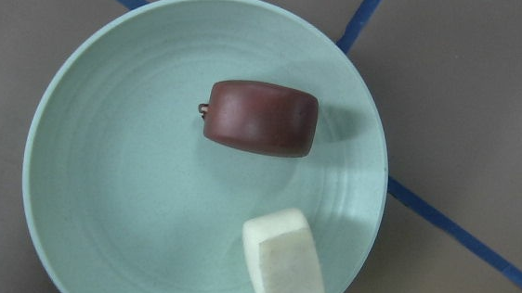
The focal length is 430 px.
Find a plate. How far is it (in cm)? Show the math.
Pixel: (139, 204)
Opposite edges: (23, 176), (386, 176)
Size in pixels = 386 - 23 = 363 px
Real size ≈ 19.6 cm
Depth = focal length · real size / size in pixels = 430 · 19.6 / 363 = 23.2 cm
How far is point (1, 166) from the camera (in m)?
0.232
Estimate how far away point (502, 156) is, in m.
0.299
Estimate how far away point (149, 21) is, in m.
0.222
